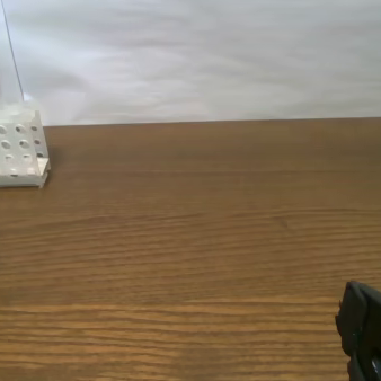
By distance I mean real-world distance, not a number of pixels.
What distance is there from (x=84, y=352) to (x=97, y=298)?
5.1 cm

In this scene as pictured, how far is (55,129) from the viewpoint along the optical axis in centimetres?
59.1

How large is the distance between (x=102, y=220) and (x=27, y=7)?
1.142 feet

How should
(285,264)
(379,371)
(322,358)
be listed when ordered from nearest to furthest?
1. (379,371)
2. (322,358)
3. (285,264)

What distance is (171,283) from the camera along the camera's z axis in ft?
1.06

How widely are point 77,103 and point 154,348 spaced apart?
0.44 metres

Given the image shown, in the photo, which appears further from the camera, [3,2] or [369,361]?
[3,2]

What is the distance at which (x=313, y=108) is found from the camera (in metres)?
0.63

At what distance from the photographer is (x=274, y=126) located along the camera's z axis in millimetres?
611

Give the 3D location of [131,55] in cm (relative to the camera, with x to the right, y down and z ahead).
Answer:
(-9.2, -20.8, 56.0)

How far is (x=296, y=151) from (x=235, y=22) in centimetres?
21.2

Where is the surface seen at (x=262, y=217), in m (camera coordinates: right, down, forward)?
(0.077, 0.029, 0.407)

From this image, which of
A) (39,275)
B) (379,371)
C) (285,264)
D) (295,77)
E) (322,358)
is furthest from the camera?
(295,77)

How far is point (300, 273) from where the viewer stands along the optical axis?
0.34 m

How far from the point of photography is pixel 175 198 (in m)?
0.43

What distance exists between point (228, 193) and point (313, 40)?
11.69 inches

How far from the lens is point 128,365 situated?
0.839 feet

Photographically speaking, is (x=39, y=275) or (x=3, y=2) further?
(x=3, y=2)

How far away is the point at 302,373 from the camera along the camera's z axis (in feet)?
0.85

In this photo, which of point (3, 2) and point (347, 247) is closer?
point (347, 247)

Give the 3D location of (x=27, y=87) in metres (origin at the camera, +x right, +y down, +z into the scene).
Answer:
(-0.261, -0.165, 0.569)

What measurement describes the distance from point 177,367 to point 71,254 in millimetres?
154

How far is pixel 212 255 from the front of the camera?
1.164 ft
